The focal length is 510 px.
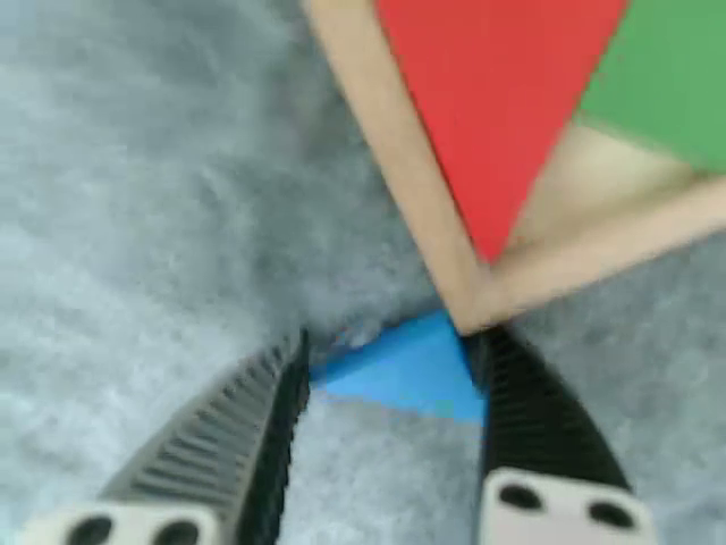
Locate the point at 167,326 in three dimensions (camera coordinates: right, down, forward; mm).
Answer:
(-42, 11, 113)

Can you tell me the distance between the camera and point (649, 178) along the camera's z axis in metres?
0.103

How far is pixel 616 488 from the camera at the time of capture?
78 millimetres

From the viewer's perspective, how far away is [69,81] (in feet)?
0.290

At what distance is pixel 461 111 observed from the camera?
85mm

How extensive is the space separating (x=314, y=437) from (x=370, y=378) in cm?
3.1

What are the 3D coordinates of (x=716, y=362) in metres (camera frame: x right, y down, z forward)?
(0.089, 0.022, 0.129)

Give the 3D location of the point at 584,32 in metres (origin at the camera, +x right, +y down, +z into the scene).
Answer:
(0.035, -0.038, 0.080)

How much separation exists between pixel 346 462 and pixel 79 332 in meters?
0.073

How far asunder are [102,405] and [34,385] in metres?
0.015

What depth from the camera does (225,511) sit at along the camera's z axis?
7.5cm

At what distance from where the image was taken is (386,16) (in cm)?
7.7

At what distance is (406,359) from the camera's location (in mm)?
110

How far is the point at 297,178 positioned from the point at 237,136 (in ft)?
0.044

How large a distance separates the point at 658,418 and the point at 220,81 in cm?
13.5

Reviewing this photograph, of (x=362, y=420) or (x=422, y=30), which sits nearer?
(x=422, y=30)

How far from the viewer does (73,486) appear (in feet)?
0.441

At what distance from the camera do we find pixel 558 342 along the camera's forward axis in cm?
12.2

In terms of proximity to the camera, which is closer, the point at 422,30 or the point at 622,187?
the point at 422,30

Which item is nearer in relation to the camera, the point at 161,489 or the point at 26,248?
the point at 161,489

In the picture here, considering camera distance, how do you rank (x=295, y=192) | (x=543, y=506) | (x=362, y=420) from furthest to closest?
(x=362, y=420)
(x=295, y=192)
(x=543, y=506)

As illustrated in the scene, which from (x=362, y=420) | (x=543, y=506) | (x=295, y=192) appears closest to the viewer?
(x=543, y=506)

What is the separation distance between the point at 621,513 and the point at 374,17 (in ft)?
0.267
